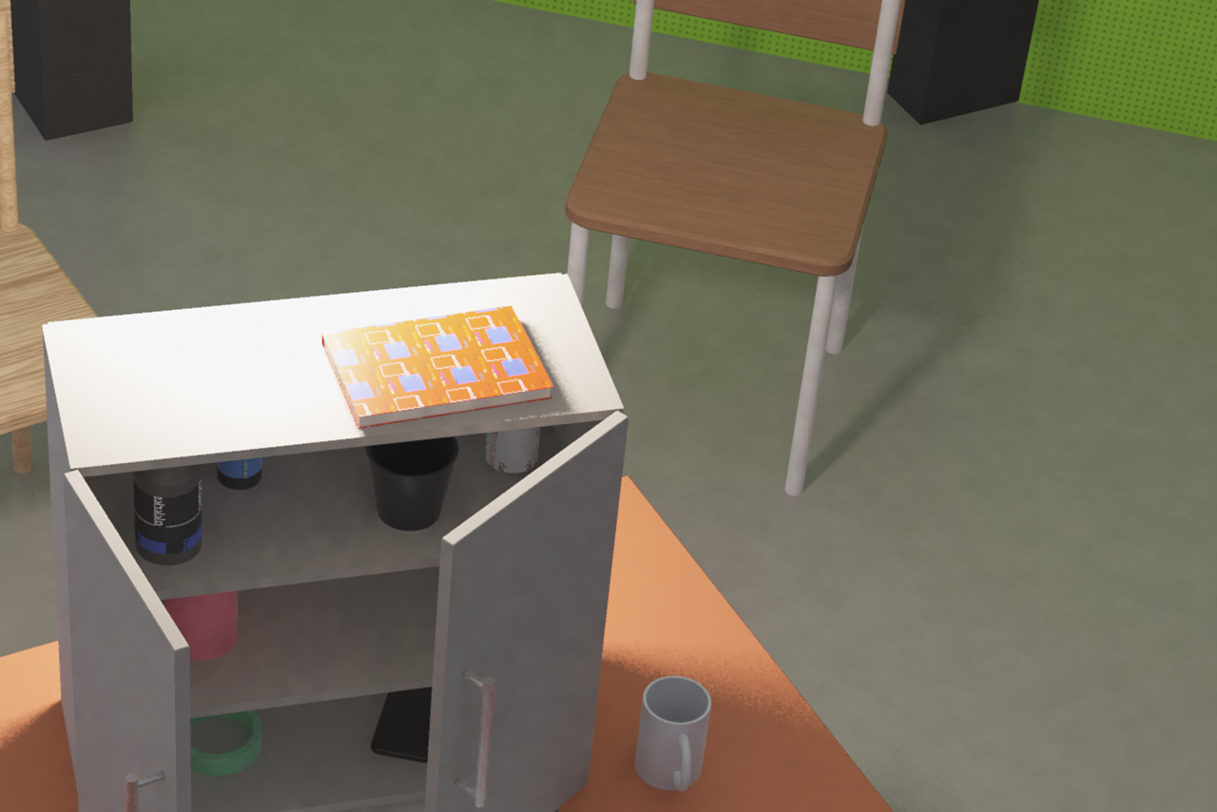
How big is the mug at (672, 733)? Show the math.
True size ~ 12.0 cm
Opposite edges: (665, 789), (680, 676)
Size in the image = sqrt((680 - 665)**2 + (789 - 676)**2) = 114 px
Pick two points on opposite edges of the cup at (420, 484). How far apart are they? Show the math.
True size ~ 7.5 cm
Opposite edges: (372, 490), (449, 481)
Size in the image = sqrt((449 - 372)**2 + (490 - 481)**2) = 78 px
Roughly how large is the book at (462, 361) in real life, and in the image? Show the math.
True size ~ 19.3 cm
Opposite edges: (338, 381), (533, 350)
Size in the image = sqrt((533 - 338)**2 + (381 - 350)**2) = 197 px
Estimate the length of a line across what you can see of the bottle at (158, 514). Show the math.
True size ~ 6.2 cm
Opposite edges: (134, 514), (201, 514)
Size in the image = 201 - 134 = 67 px
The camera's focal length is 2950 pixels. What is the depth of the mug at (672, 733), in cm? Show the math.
Depth = focal length * true size / size in the image = 2950 * 12.0 / 114 = 310.5 cm
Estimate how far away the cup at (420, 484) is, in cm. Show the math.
Depth = focal length * true size / size in the image = 2950 * 7.5 / 78 = 283.7 cm
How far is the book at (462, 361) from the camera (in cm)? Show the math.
Depth = focal length * true size / size in the image = 2950 * 19.3 / 197 = 289.0 cm
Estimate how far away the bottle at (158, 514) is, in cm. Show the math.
Depth = focal length * true size / size in the image = 2950 * 6.2 / 67 = 273.0 cm
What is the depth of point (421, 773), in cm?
308.1
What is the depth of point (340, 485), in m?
2.925
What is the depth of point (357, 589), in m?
3.049
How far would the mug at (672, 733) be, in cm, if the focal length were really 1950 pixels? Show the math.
Depth = focal length * true size / size in the image = 1950 * 12.0 / 114 = 205.3 cm
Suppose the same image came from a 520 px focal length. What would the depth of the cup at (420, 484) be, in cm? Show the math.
Depth = focal length * true size / size in the image = 520 * 7.5 / 78 = 50.0 cm
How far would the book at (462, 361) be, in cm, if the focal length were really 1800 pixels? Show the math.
Depth = focal length * true size / size in the image = 1800 * 19.3 / 197 = 176.3 cm
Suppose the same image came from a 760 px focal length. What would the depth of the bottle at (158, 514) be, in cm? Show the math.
Depth = focal length * true size / size in the image = 760 * 6.2 / 67 = 70.3 cm
